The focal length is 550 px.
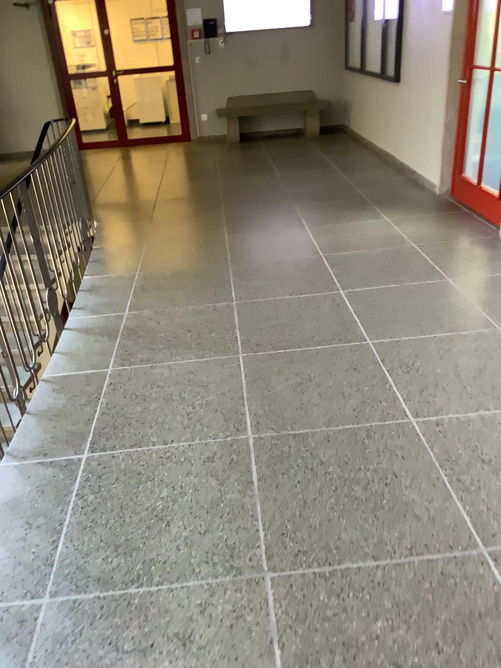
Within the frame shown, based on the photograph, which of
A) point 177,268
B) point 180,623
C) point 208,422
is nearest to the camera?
point 180,623

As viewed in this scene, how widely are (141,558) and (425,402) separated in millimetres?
1363

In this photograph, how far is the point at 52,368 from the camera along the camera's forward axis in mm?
2949

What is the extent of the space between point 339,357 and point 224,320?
79 cm

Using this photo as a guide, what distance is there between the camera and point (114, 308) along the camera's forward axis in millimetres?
3602

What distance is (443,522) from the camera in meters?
1.85

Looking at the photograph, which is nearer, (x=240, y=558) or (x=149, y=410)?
(x=240, y=558)

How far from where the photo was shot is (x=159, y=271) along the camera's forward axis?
13.5 feet

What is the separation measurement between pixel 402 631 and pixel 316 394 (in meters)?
1.17

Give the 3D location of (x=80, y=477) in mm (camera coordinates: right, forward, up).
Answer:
(-665, 2186, -595)

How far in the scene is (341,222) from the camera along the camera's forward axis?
187 inches

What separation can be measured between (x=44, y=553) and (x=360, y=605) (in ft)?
3.42

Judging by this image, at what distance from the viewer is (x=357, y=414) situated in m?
2.41

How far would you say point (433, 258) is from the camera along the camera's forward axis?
3906 millimetres

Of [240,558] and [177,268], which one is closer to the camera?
[240,558]

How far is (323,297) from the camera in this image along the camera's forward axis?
3.48 m

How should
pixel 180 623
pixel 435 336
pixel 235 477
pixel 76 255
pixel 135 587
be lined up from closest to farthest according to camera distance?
pixel 180 623, pixel 135 587, pixel 235 477, pixel 435 336, pixel 76 255

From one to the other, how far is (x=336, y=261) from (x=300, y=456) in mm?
2101

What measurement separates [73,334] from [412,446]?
208 cm

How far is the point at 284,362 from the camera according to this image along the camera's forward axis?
2.82 meters

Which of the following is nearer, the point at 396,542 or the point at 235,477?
the point at 396,542

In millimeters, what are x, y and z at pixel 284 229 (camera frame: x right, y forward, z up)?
(297, 4688, 821)

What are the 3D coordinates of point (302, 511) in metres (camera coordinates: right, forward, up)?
(0.19, 1.95, -0.65)
